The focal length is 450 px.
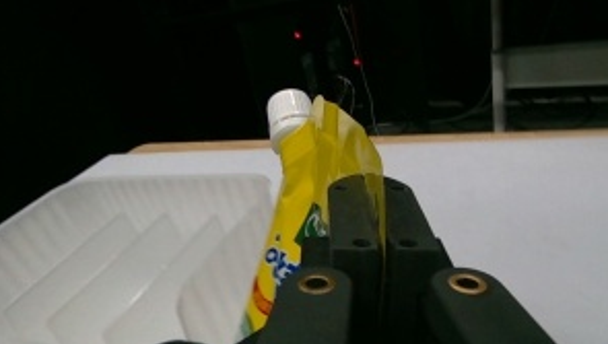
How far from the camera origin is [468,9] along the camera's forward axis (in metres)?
1.842

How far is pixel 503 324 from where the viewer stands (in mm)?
59

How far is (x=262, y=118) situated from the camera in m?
1.757

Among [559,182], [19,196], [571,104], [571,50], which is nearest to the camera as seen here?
[559,182]

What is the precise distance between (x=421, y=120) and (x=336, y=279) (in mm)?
1828

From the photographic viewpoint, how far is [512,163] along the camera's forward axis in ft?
1.383

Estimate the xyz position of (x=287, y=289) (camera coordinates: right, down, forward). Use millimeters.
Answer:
(-3, 19, 71)

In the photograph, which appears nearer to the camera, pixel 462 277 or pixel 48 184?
pixel 462 277

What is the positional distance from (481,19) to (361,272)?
6.559 feet

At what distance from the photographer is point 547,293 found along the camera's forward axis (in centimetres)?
27.5

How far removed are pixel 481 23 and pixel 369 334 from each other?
6.576ft

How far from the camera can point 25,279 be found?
0.373 metres

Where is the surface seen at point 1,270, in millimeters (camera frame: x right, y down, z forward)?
(-240, 79, 362)

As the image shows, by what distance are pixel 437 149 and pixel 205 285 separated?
1.055 feet

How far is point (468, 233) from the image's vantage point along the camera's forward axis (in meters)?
0.347

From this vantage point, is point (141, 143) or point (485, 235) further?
point (141, 143)

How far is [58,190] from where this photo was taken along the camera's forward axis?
0.412 metres

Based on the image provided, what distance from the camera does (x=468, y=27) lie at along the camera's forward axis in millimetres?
1873

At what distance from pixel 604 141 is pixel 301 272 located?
445 millimetres

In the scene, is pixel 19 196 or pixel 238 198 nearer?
pixel 238 198

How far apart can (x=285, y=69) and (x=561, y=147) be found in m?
1.349

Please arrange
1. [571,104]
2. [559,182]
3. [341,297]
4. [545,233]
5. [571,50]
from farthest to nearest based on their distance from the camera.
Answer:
[571,104], [571,50], [559,182], [545,233], [341,297]

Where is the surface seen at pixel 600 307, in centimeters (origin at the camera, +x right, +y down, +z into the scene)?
(17.9, 8.2, 25.6)
